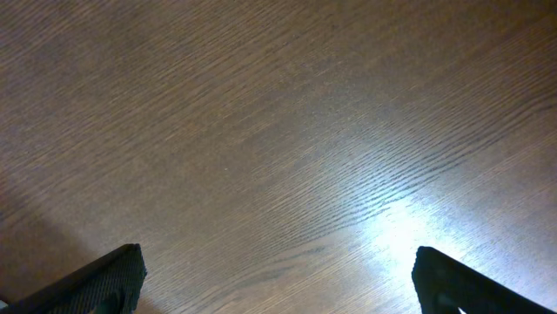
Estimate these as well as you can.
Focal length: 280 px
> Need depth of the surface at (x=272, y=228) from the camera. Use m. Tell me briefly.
From where the picture was taken, the surface at (x=272, y=228) is about 0.269 m away.
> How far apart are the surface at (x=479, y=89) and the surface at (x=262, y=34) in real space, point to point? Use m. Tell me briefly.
As the crow flies, the surface at (x=479, y=89) to the surface at (x=262, y=34) is 0.209 m.
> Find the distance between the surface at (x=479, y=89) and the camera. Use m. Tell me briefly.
The surface at (x=479, y=89) has a depth from the camera of 0.264 m.
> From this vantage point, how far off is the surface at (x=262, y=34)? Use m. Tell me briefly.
The distance from the camera to the surface at (x=262, y=34) is 0.228 m.
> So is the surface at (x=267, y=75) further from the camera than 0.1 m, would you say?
yes
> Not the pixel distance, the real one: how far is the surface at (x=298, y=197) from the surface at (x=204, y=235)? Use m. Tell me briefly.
Between the surface at (x=298, y=197) and the surface at (x=204, y=235), the distance is 0.094 m.
